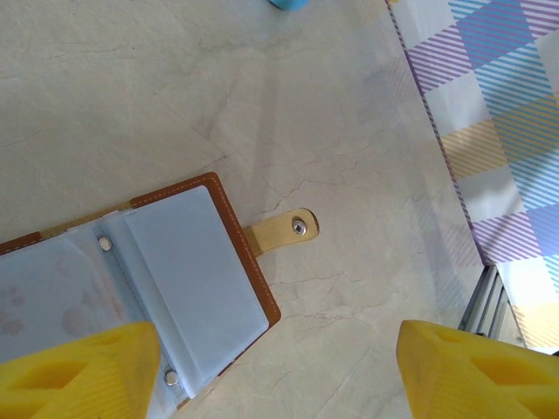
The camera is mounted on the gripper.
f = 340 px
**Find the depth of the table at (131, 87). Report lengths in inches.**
7.7 inches

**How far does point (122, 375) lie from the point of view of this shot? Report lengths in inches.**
2.9 inches

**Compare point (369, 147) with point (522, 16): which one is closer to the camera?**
Point (369, 147)

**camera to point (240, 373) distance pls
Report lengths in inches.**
7.8 inches

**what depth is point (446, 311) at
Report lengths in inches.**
17.0 inches

